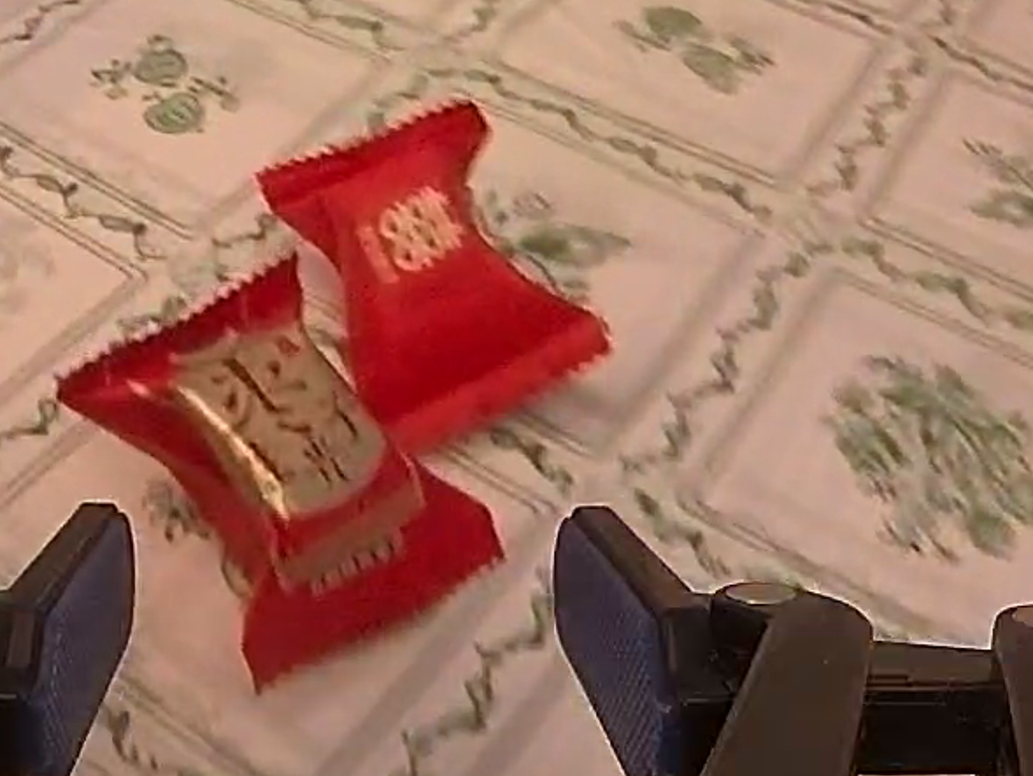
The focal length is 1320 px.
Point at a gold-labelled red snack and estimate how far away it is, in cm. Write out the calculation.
Position in the image: (339, 539)
Edges: (181, 320), (391, 627)
Span in pixels = sqrt((391 - 181)^2 + (627 - 320)^2) = 372 px
Physical span: about 6.4 cm
Depth = focal length * physical span / span in pixels = 1320 * 6.4 / 372 = 22.7 cm
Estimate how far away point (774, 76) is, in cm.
32.2
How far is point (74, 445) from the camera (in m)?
0.247
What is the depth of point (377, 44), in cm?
33.6
